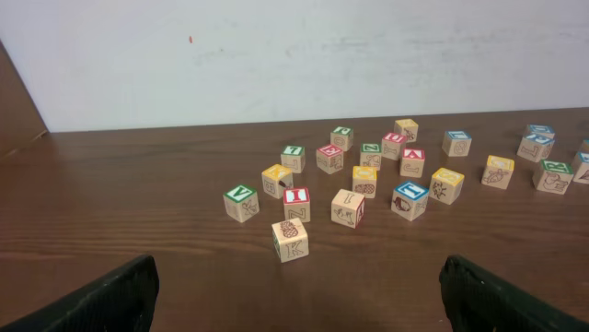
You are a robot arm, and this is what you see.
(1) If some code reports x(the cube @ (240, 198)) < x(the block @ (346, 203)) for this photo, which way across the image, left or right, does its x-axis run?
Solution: right
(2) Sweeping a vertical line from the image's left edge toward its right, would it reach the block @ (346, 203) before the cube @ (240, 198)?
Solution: no
